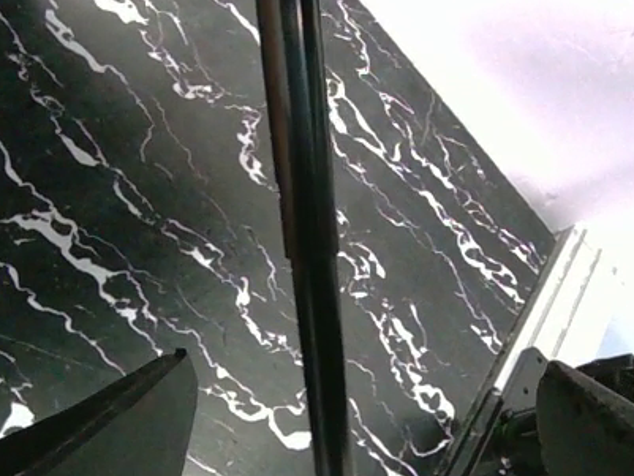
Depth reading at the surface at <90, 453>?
0.097m
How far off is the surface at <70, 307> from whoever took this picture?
0.408m
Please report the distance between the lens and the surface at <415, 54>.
0.691m
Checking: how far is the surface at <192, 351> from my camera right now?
0.438m
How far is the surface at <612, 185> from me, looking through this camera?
0.681m
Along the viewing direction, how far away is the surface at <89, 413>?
0.110m
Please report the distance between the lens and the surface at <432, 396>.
0.534m
